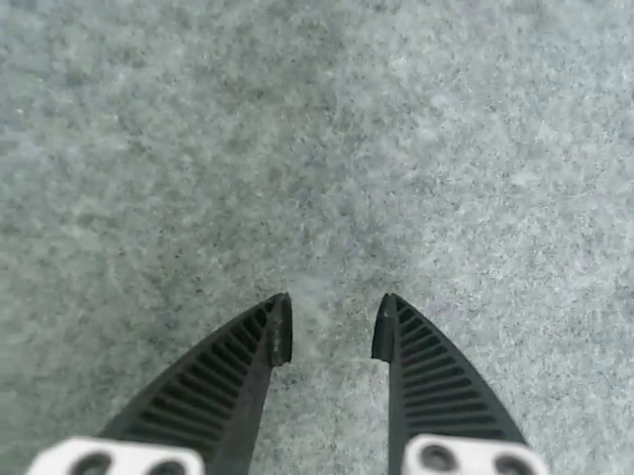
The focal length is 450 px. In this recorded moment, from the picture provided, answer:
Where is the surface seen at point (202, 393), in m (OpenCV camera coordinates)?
(-0.023, 0.033, 0.092)

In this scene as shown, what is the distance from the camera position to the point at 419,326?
0.379 feet

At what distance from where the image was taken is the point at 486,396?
0.091 metres

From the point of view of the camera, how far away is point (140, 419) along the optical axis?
0.083 meters

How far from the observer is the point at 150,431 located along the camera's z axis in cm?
8.2

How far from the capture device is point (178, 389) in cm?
9.1

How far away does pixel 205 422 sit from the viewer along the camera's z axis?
86 millimetres

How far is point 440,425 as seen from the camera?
85 millimetres

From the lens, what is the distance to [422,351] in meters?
0.106

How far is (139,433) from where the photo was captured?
80 mm
